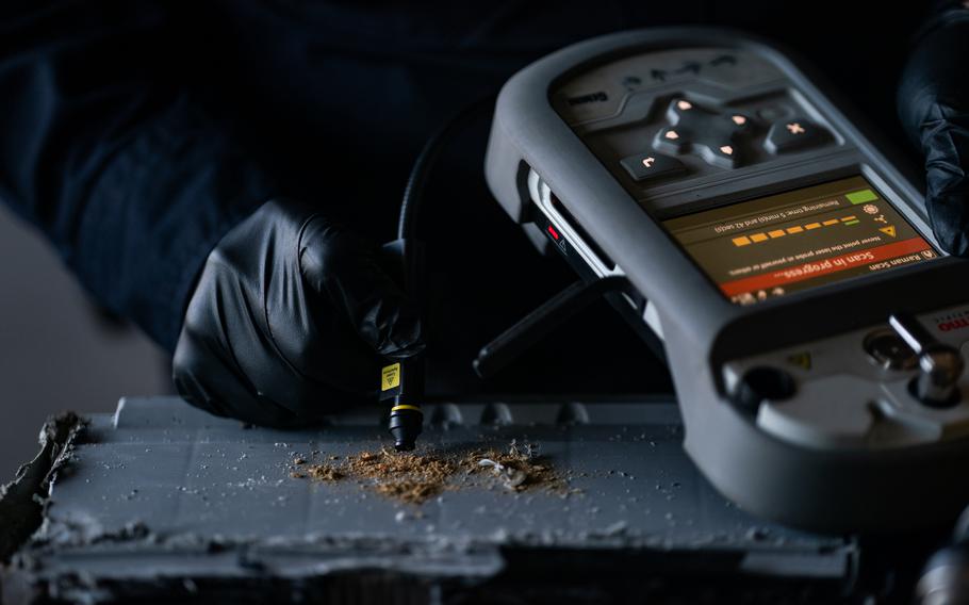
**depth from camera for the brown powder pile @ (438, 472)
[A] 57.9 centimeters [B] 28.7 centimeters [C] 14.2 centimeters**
A

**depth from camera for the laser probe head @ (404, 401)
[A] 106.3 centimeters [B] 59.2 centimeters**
B

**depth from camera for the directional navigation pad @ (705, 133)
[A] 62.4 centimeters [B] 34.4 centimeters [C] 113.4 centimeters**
A

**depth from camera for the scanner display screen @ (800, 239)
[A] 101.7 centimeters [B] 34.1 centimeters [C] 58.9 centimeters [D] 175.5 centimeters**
C

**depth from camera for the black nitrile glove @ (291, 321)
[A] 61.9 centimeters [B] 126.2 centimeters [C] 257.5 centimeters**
A

